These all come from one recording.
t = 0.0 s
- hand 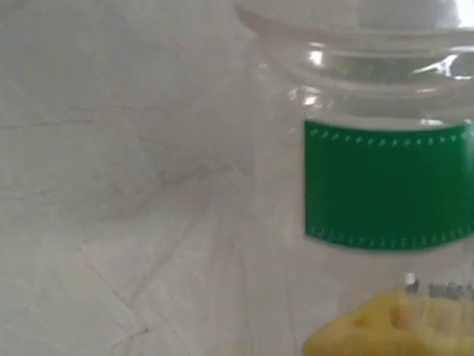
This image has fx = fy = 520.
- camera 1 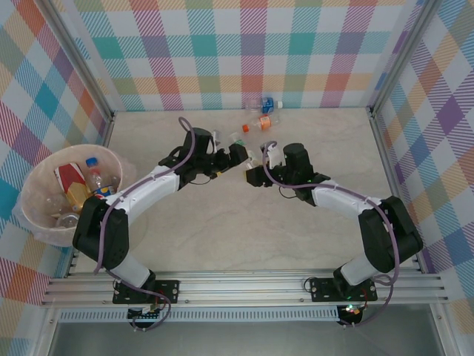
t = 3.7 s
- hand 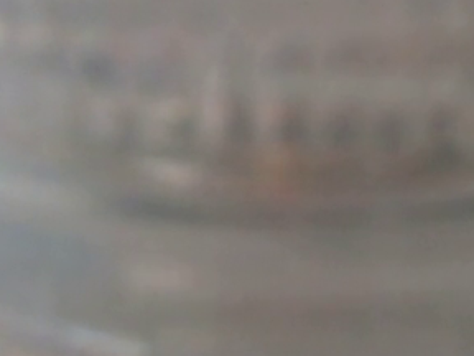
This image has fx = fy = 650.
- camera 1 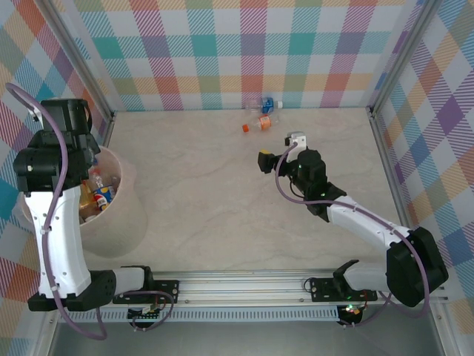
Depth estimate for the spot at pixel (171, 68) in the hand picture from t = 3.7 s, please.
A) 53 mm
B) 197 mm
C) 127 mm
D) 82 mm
B) 197 mm
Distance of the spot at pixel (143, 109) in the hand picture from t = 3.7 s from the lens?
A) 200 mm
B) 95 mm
A) 200 mm
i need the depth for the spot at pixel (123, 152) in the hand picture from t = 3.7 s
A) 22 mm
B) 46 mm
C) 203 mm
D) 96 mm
C) 203 mm
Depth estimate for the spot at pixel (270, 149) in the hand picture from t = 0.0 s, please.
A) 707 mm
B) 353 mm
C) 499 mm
B) 353 mm
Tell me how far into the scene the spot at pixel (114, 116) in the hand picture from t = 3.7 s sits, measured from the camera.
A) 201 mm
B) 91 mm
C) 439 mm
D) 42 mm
A) 201 mm
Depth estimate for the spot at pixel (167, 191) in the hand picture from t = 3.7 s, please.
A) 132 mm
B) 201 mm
B) 201 mm
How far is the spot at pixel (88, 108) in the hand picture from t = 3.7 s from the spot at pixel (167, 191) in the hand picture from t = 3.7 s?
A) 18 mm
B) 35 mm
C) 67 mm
B) 35 mm
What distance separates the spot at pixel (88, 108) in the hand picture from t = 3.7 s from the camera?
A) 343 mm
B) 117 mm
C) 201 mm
C) 201 mm
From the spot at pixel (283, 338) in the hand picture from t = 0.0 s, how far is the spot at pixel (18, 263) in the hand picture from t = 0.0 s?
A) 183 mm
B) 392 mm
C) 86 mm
A) 183 mm
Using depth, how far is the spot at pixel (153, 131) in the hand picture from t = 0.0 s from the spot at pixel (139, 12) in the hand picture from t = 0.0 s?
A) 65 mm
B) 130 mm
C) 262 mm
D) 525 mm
A) 65 mm
